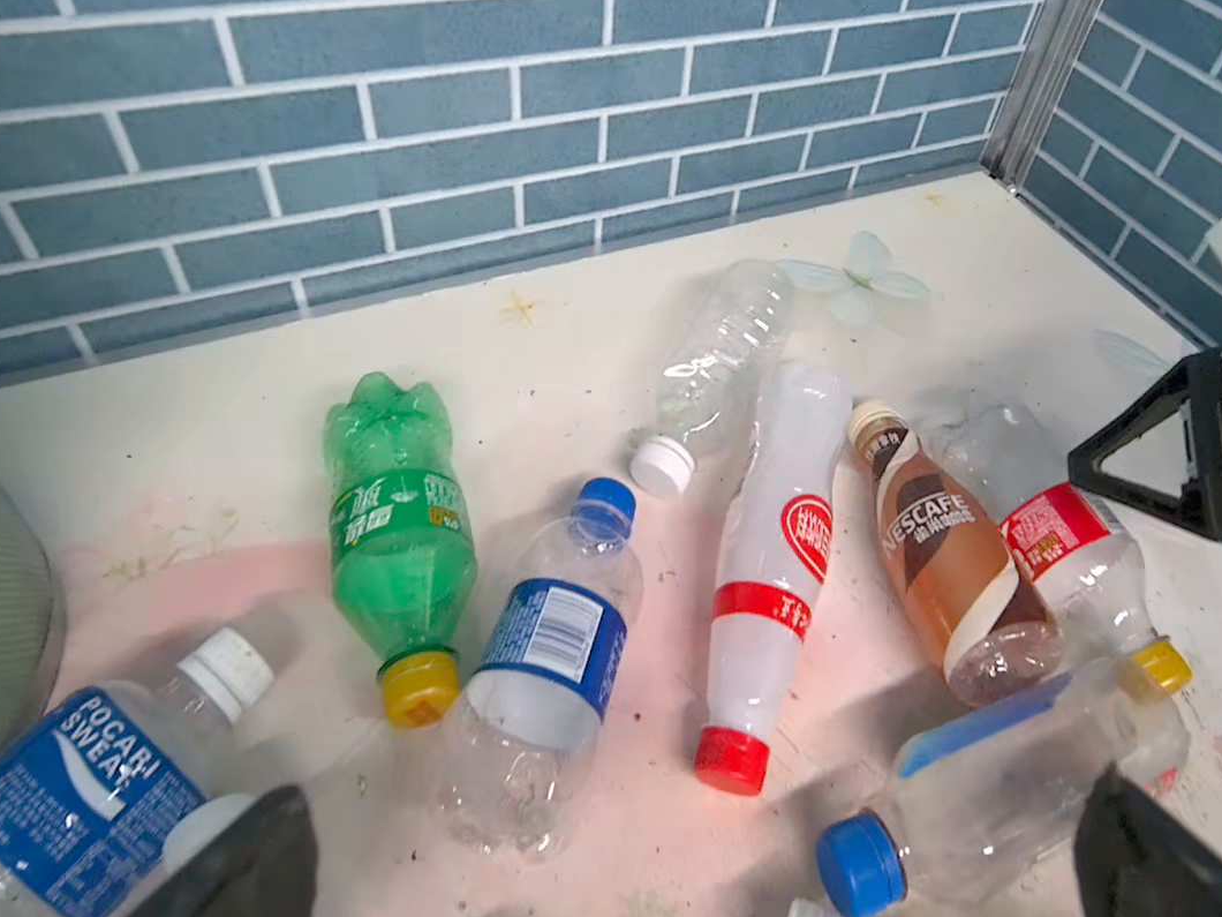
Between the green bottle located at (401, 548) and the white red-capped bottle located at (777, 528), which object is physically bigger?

white red-capped bottle

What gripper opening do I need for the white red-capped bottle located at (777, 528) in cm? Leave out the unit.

5

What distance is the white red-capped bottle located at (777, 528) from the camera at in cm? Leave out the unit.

37

